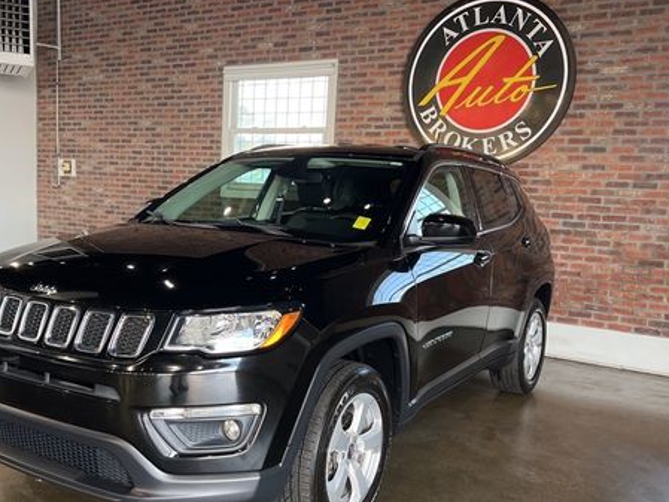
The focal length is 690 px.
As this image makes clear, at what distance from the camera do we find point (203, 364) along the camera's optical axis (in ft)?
6.80

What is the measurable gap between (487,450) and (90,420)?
7.78 feet

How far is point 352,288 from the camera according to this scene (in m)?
2.51

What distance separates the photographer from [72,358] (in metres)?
2.14

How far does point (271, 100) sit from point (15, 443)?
5819 mm

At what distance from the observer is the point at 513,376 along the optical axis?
468 cm

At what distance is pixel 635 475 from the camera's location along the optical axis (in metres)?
3.56

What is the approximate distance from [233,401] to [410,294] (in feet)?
3.48

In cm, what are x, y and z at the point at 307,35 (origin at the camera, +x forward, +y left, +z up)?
(728, 29, 223)

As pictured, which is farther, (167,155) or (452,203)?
(167,155)

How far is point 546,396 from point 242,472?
3319 millimetres

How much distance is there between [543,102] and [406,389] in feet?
13.2

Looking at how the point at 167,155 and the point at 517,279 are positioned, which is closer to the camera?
the point at 517,279

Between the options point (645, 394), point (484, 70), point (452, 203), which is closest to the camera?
point (452, 203)

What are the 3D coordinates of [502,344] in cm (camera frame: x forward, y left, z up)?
(416, -100, -56)

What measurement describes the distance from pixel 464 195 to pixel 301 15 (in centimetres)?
432

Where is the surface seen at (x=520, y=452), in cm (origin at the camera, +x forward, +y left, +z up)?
(378, -101, -110)

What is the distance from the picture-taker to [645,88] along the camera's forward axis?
5.81 meters

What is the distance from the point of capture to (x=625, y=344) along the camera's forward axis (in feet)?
19.5

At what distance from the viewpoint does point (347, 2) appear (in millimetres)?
7029

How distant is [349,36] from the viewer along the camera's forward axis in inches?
277

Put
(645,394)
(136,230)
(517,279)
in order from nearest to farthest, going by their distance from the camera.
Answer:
(136,230)
(517,279)
(645,394)

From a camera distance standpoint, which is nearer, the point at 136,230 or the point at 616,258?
the point at 136,230
